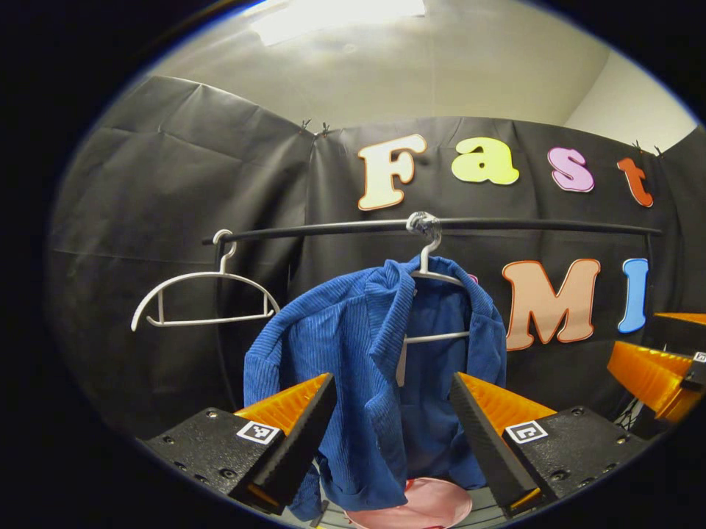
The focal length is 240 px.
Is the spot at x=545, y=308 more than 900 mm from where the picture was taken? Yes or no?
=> No.
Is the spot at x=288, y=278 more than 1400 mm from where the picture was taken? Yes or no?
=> No.
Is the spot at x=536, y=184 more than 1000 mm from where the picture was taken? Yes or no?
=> No.
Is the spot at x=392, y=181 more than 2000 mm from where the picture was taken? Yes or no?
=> No.
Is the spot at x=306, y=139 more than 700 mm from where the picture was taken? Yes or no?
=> Yes.
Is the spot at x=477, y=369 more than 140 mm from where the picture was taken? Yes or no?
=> Yes.
